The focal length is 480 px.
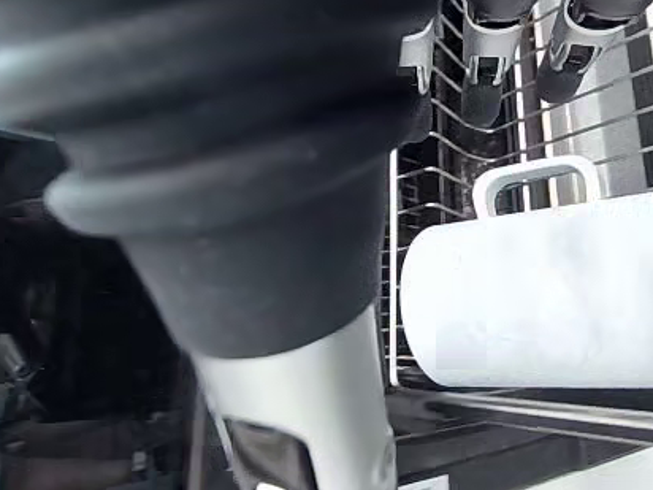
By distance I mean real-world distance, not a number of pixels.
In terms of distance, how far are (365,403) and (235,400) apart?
0.064ft

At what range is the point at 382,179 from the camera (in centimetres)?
7.0

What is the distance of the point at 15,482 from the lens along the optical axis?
0.137 meters

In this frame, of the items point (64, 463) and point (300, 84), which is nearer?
point (300, 84)

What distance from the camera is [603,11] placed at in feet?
0.359

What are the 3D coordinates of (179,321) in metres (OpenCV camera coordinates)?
(-0.020, 0.010, 0.068)

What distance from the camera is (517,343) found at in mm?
166

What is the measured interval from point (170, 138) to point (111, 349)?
0.123 meters

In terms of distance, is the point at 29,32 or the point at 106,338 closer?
the point at 29,32

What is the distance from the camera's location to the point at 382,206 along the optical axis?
7.3 centimetres

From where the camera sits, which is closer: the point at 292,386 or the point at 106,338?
the point at 292,386

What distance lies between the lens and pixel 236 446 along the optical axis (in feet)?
0.248

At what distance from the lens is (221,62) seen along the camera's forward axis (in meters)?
0.052

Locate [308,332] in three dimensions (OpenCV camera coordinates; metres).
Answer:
(-0.002, 0.012, 0.066)

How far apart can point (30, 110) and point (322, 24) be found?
0.034 m

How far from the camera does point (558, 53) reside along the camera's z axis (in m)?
0.148

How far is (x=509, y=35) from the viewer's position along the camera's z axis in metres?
0.143

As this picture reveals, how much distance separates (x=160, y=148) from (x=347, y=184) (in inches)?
0.97

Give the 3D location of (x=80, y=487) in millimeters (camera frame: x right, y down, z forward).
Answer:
(-66, 66, 142)

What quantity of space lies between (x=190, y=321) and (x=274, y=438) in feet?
0.066
